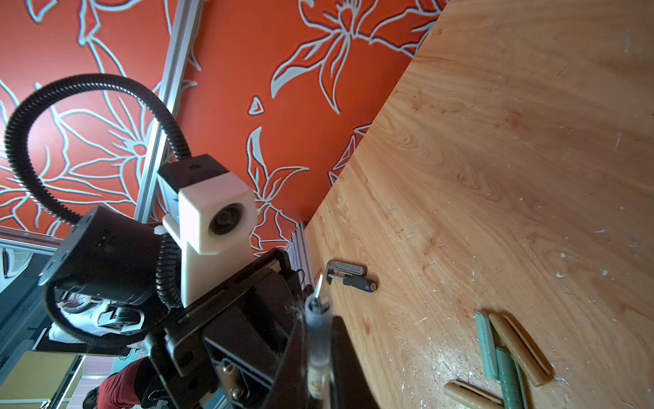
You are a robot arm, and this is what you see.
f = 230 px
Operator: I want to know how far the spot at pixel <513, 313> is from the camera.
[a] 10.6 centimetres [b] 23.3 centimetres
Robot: [b]
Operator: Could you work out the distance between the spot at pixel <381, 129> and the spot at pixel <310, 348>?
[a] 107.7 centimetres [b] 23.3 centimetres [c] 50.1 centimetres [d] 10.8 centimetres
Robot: [c]
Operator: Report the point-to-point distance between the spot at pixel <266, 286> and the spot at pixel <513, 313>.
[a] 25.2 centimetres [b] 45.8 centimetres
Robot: [a]
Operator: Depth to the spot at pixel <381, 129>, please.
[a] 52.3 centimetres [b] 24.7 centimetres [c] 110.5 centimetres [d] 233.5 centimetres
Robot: [a]
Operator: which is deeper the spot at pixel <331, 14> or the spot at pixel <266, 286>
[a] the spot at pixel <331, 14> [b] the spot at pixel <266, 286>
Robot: [a]
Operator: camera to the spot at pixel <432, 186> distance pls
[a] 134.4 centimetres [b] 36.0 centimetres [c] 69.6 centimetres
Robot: [b]
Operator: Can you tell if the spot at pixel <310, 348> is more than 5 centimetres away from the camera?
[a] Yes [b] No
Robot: [a]
